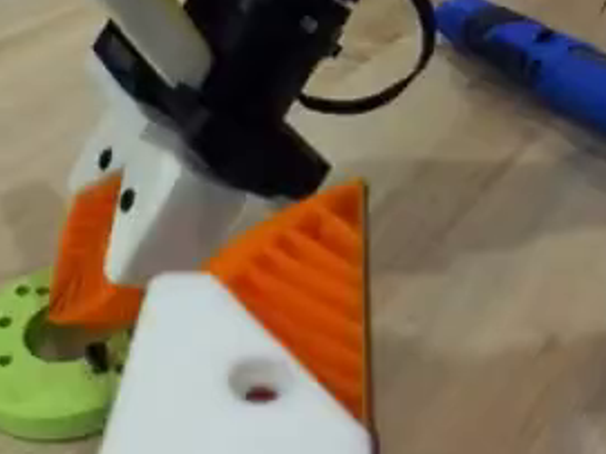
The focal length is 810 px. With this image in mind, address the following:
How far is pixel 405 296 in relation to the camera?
0.398m

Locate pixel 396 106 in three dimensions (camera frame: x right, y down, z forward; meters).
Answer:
(0.062, -0.079, 0.527)

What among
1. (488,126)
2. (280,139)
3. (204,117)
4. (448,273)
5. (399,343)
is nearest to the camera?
(204,117)

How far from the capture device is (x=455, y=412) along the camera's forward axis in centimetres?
34.6

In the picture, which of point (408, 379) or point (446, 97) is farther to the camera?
point (446, 97)

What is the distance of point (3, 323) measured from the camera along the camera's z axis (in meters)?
0.369

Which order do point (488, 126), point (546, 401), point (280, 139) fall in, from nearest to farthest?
point (280, 139) → point (546, 401) → point (488, 126)

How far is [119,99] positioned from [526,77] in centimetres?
29.0

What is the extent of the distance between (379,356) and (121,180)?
13.7cm

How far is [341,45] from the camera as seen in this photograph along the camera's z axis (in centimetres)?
58.3

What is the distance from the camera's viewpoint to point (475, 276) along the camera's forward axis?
408 millimetres

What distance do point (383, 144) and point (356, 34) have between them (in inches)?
5.66

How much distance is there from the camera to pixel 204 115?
28.7cm

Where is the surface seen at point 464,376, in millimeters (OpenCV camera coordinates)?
(72, 66, 361)

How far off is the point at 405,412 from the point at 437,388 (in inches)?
0.78

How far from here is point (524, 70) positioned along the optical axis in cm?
51.8

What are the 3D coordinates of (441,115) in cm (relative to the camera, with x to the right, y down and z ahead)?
(9.0, -7.2, 52.0)

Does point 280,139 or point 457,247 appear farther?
point 457,247

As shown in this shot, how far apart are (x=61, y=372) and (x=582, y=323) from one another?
0.235 meters

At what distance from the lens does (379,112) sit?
0.521 meters

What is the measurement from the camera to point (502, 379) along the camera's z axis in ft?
1.178

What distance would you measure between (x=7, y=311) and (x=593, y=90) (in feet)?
1.133

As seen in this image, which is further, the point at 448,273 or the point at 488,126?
the point at 488,126
